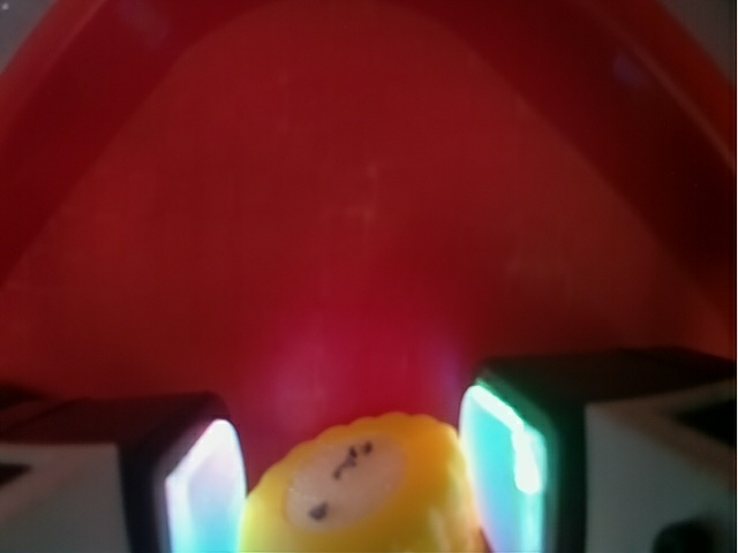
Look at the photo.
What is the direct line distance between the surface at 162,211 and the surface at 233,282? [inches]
about 0.8 in
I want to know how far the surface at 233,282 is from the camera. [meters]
about 0.074 m
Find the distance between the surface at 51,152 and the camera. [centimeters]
about 6.8 cm
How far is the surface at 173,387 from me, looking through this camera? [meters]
about 0.075 m
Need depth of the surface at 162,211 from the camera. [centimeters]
about 7.2 cm
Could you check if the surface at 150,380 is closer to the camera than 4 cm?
no
